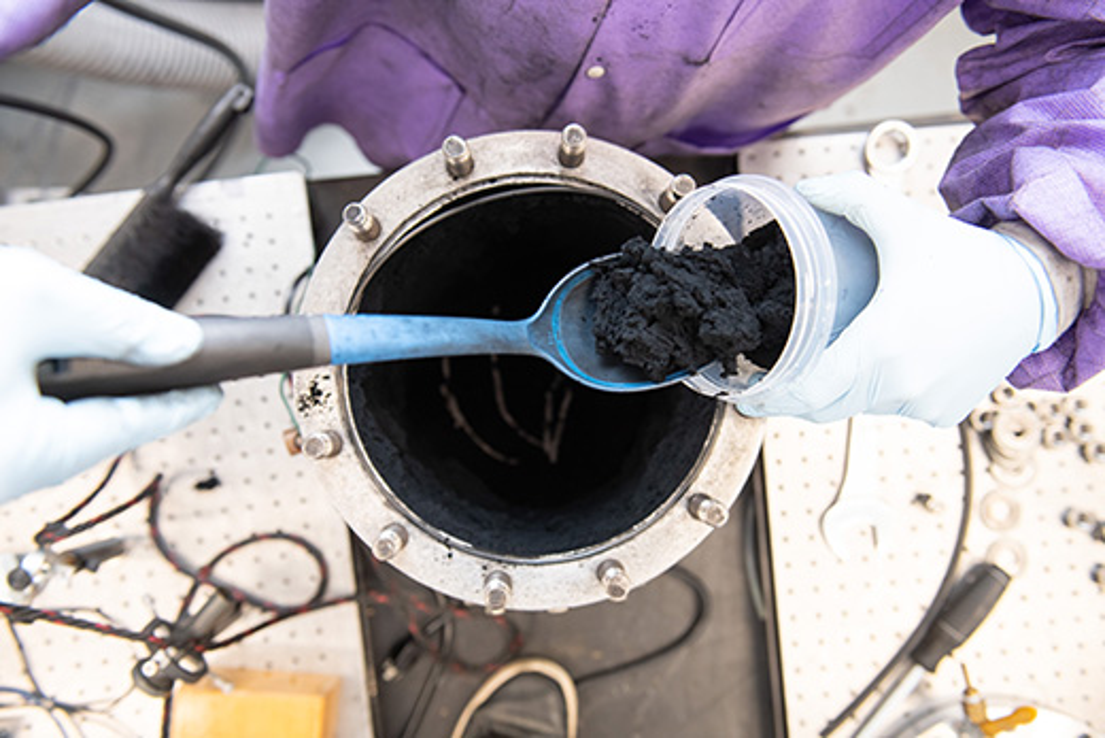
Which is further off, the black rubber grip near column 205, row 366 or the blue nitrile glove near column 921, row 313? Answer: blue nitrile glove
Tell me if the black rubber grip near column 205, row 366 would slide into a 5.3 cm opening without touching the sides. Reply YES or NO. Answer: YES
